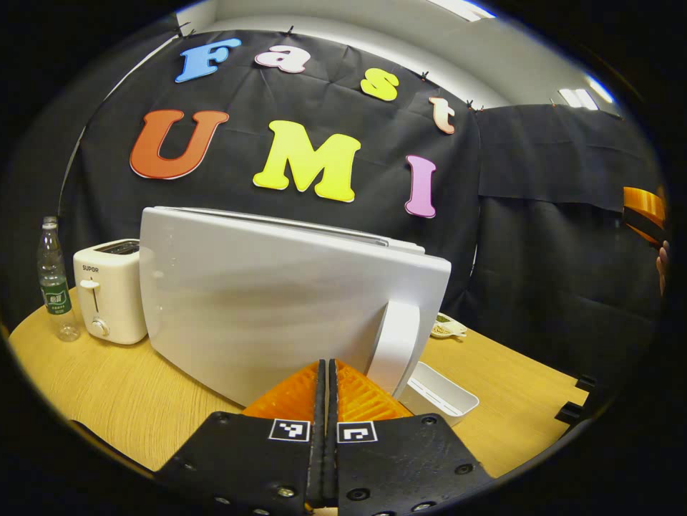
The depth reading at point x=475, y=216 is 38 inches.
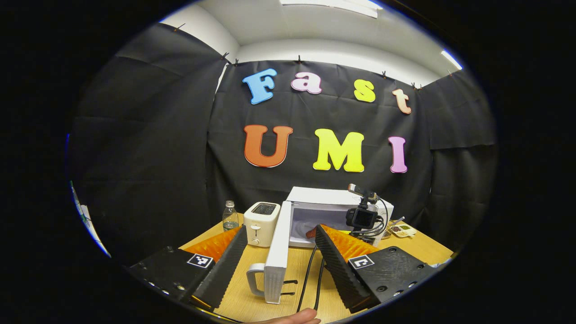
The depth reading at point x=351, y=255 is 3 inches.
